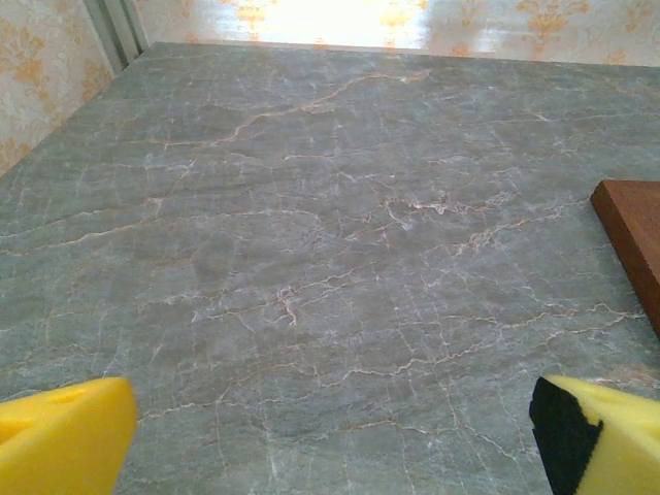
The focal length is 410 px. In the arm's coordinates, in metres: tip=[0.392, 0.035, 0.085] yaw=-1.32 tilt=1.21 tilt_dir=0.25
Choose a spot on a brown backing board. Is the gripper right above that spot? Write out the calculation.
Brown backing board: pixel (626, 205)
Where the gripper would land: (331, 482)
Gap right in the picture ~ 0.160 m
Gap up in the picture ~ 0.128 m
Picture right, in the arm's axes = (cos(yaw), sin(yaw)) = (cos(-1.32), sin(-1.32)) = (0.248, -0.969)
Picture up, in the arm's axes = (-sin(yaw), cos(yaw)) = (0.969, 0.248)
Move = gap right * picture right + gap up * picture up = 0.160 * (0.248, -0.969) + 0.128 * (0.969, 0.248) = (0.164, -0.123) m
New position = tip + move = (0.392, 0.035) + (0.164, -0.123) = (0.556, -0.088) m
Distance to move = sqrt(0.164**2 + (-0.123)**2) = 0.205 m
Lined up (within 0.02 m)? 0.205 >= 0.02, so no
